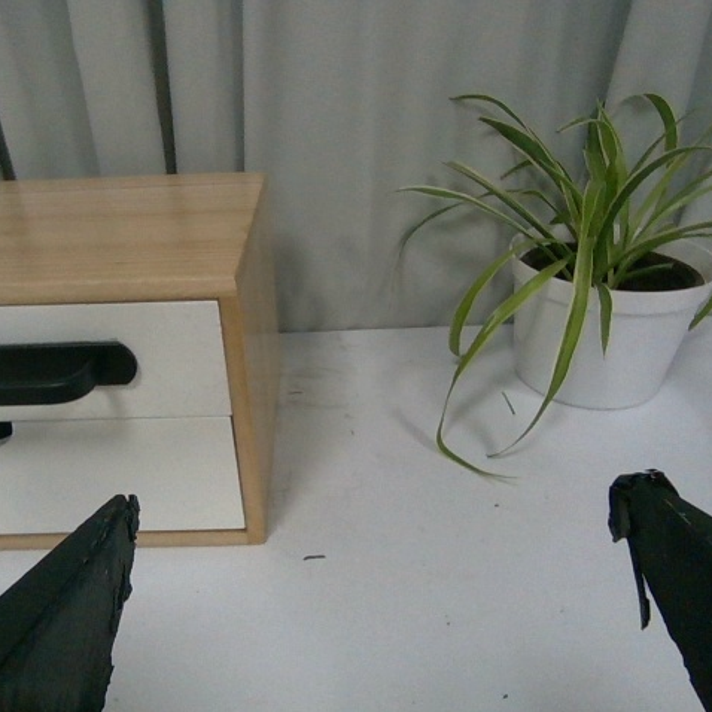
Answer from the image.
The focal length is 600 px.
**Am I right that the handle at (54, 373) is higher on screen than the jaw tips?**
Yes.

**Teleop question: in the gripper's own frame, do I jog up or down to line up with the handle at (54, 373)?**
It's down in the gripper's frame.

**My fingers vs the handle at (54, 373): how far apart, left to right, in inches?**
My estimate is 5.9 inches left.

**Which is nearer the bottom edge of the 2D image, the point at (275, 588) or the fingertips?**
The point at (275, 588) is nearer the bottom of the 2D image than the fingertips.

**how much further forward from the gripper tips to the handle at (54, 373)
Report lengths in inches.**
That'd be 8.3 inches.

